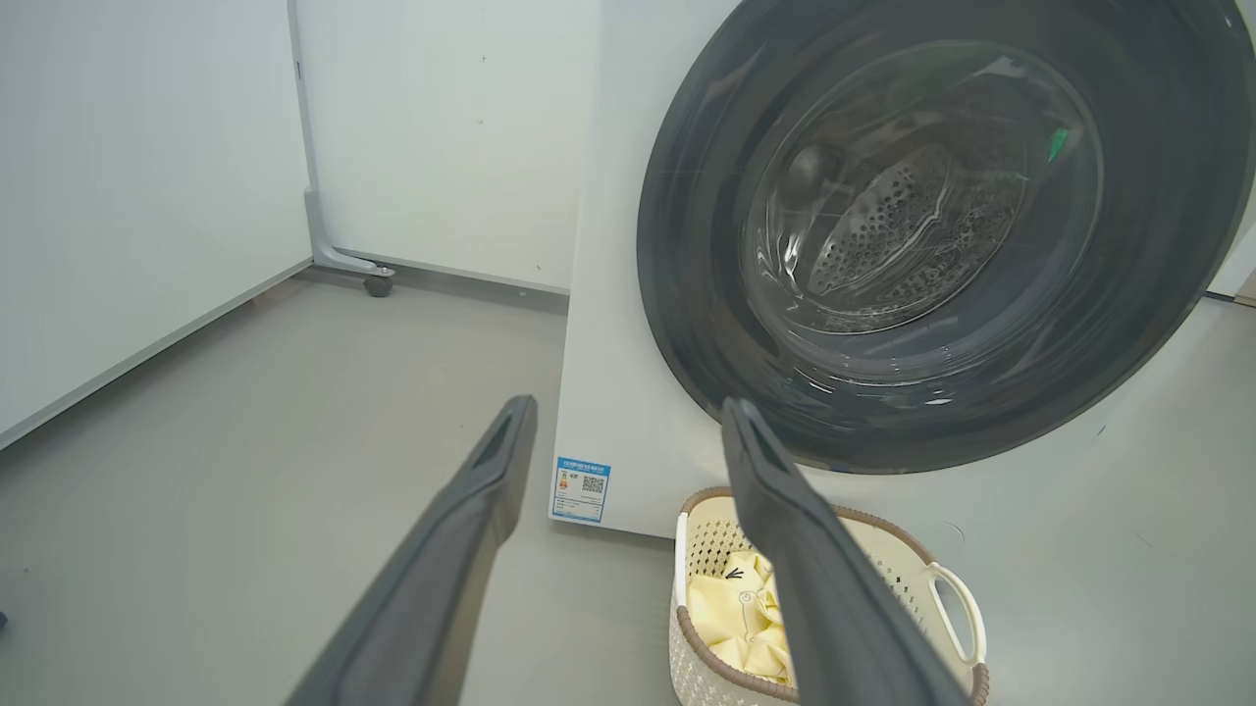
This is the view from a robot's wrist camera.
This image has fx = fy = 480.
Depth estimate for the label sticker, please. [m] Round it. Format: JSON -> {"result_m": 0.59}
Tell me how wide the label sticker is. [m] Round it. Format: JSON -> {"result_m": 0.06}
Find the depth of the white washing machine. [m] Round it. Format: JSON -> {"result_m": 0.45}
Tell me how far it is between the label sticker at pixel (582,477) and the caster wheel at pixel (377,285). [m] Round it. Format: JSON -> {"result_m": 0.81}
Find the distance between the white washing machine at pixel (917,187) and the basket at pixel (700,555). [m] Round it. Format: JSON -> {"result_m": 0.48}
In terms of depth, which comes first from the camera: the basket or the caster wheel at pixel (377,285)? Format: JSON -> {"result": "basket"}
